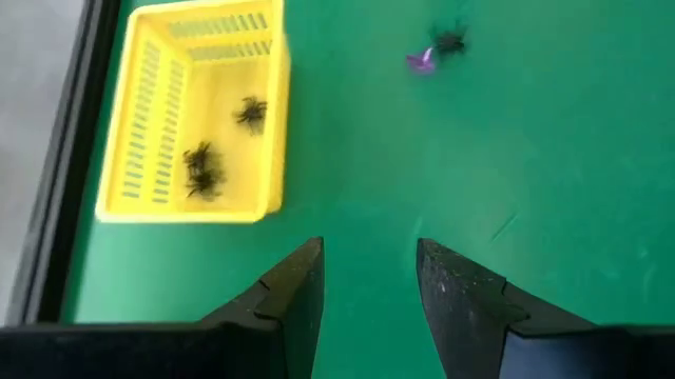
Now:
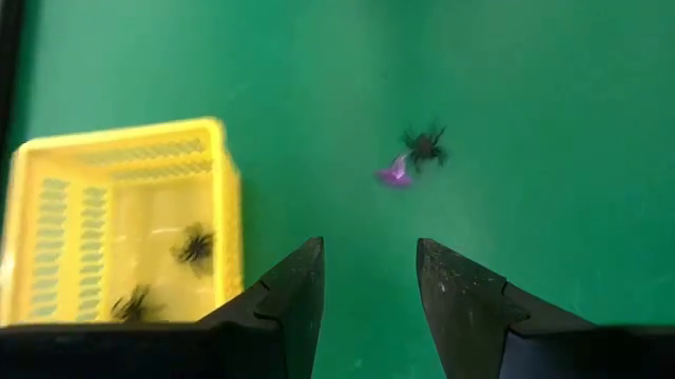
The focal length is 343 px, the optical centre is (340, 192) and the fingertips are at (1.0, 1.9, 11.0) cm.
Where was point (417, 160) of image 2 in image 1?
[441, 52]
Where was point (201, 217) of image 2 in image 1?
[257, 93]
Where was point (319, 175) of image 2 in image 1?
[356, 62]
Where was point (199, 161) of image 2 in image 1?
[262, 40]
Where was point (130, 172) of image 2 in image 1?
[206, 49]
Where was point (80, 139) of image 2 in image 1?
[173, 7]
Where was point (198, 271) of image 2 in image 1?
[250, 129]
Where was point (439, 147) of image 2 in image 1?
[462, 42]
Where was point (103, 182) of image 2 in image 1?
[184, 61]
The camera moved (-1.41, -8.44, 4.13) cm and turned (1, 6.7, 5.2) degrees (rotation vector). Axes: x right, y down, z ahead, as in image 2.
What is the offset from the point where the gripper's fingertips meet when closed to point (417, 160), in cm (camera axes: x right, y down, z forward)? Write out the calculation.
In image 1: (441, 52)
Lens distortion: small
Corrected for the turn = (441, 52) rotated by (-1, -6.7, -5.2) degrees = (386, 56)
Disparity in y = 56 - 160 = -104 px
Pixels from centre = 56 - 192 = -136 px
Depth = (focal length * move down - pixels from centre * move ahead) / disparity = (343 * (-8.44) - (-136) * 4.13) / (-104) = (-2894.92 - (-561.68)) / (-104) = -2333.24 / (-104) = 22.4 cm
Right of the camera = (x - centre x) * depth / focal length = (417 - 340) * 22.4 / 343 = 5.0 cm
Down from the camera = (y - centre y) * depth / focal length = (160 - 192) * 22.4 / 343 = -2.1 cm
Offset = (right, down, depth) - fingertips = (5.0, -2.1, 22.4) - (1.0, 1.9, 11.0) = (4.0, -4.0, 11.4) cm
If I closed now, would that point be between the fingertips? no
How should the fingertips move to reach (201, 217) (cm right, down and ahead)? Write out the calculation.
In image 1: (257, 93)
Lens distortion: small
Corrected for the turn = (257, 93) rotated by (-1, -6.7, -5.2) degrees = (205, 106)
Disparity in y = 106 - 217 = -111 px
Pixels from centre = 106 - 192 = -86 px
Depth = (focal length * move down - pixels from centre * move ahead) / disparity = (343 * (-8.44) - (-86) * 4.13) / (-111) = (-2894.92 - (-355.18)) / (-111) = -2539.74 / (-111) = 22.9 cm
Right of the camera = (x - centre x) * depth / focal length = (201 - 340) * 22.9 / 343 = -9.3 cm
Down from the camera = (y - centre y) * depth / focal length = (217 - 192) * 22.9 / 343 = 1.7 cm
Offset = (right, down, depth) - fingertips = (-9.3, 1.7, 22.9) - (1.0, 1.9, 11.0) = (-10.3, -0.2, 11.9) cm
If I closed now, would that point be between the fingertips? no
